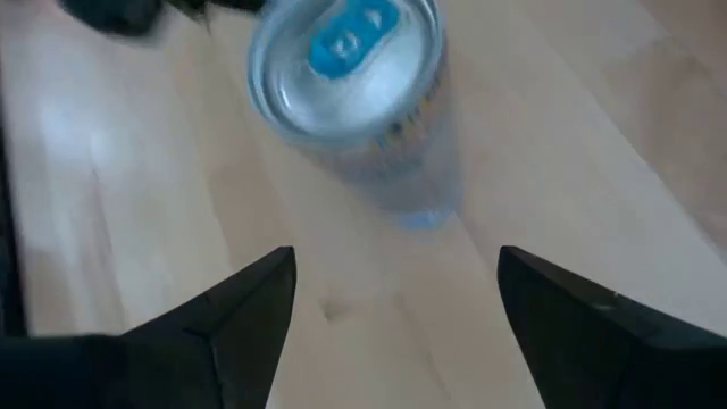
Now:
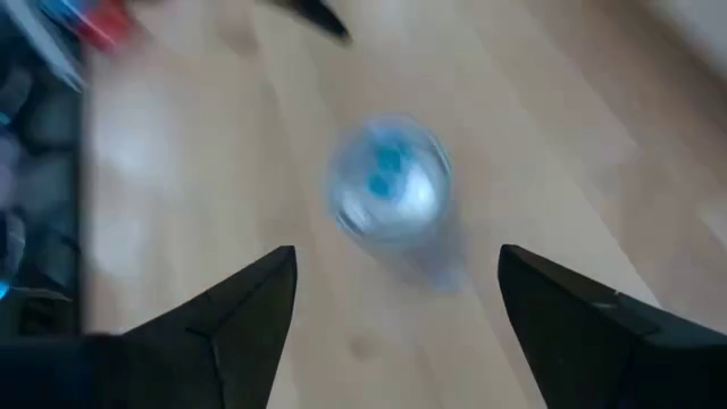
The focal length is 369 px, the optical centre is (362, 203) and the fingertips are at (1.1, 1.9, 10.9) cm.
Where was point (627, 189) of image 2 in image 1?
[645, 84]
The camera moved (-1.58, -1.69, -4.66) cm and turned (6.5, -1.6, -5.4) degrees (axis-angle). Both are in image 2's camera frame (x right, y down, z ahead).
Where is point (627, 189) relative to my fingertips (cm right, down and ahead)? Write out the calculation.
Match in image 1: (645, 84)
Lens distortion: small
Corrected for the turn = (645, 84) rotated by (-6.5, 1.6, 5.4) degrees = (662, 154)
Parallax in x = 662 - 627 = 35 px
Pixels from centre = 662 - 362 = 300 px
Depth = (focal length * move right - pixels from centre * move ahead) / parallax = (369 * (-1.58) - 300 * (-4.66)) / 35 = (-583.02 - (-1398)) / 35 = 814.98 / 35 = 23.3 cm
Right of the camera ≈ 16.9 cm
Down from the camera ≈ -0.9 cm
From the fingertips = (right, down, depth) - fingertips = (16.9, -0.9, 23.3) - (1.1, 1.9, 10.9) = (15.8, -2.8, 12.4) cm
Is that point where the fingertips would close? no
